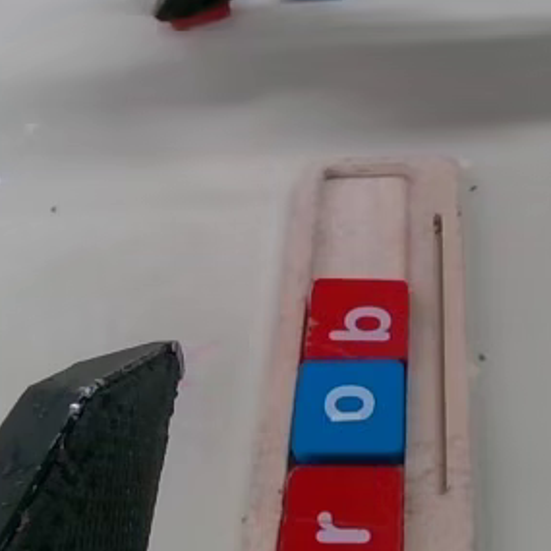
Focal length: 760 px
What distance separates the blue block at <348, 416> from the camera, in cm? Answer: approximately 21.0cm
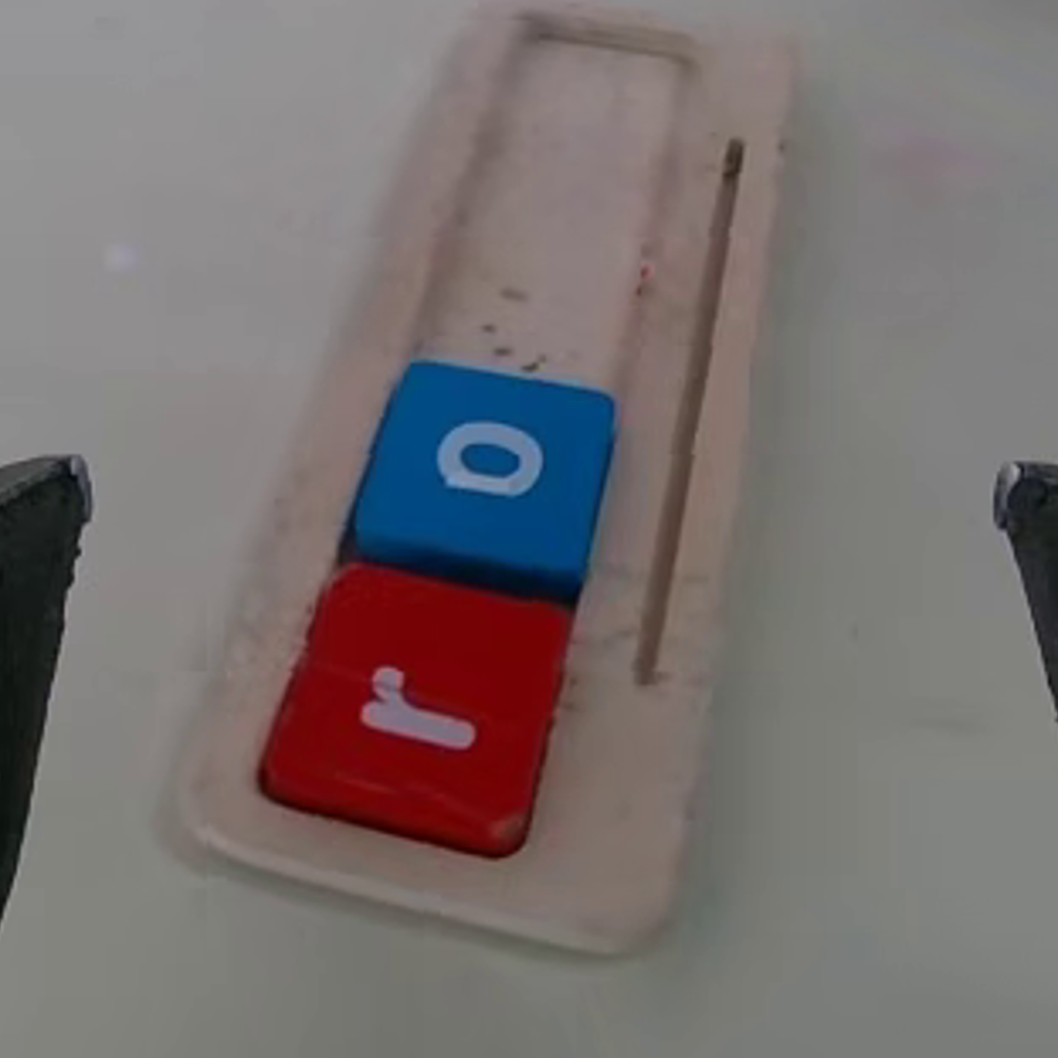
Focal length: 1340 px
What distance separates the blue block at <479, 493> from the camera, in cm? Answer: approximately 17.2cm
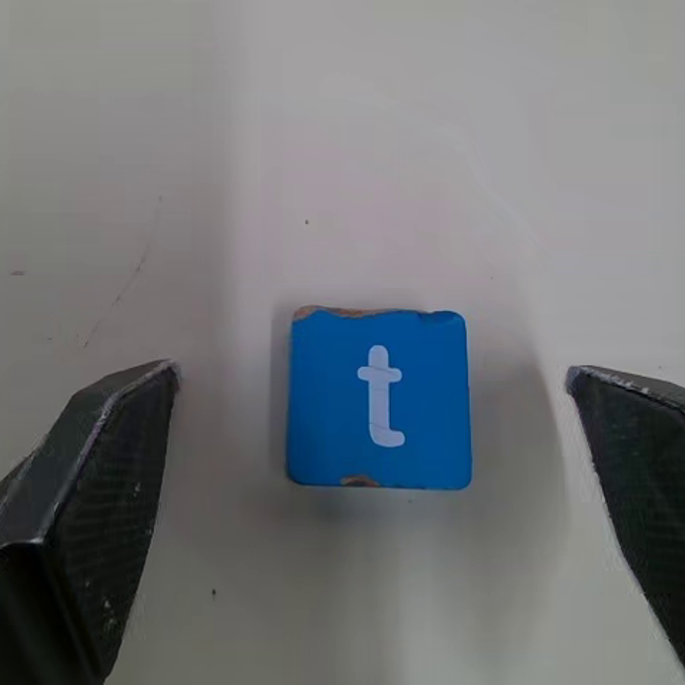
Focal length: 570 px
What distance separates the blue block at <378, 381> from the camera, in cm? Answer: approximately 9.8cm
